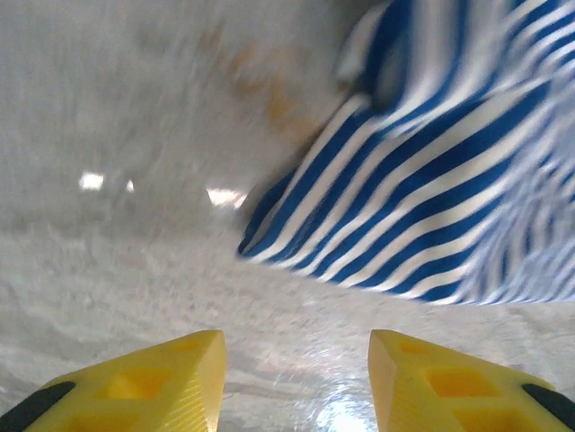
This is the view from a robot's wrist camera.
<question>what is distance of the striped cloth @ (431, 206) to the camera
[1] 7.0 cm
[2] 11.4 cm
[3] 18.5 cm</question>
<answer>[2]</answer>
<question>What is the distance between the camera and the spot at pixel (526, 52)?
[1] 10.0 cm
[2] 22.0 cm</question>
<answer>[1]</answer>
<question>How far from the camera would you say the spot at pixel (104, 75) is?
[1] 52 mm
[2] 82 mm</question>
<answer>[2]</answer>
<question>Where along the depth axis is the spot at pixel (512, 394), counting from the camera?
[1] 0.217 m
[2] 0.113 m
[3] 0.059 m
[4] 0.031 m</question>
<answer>[3]</answer>
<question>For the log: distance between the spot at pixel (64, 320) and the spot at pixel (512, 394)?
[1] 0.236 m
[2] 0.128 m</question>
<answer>[2]</answer>
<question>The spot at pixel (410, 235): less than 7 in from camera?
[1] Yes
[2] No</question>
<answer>[1]</answer>
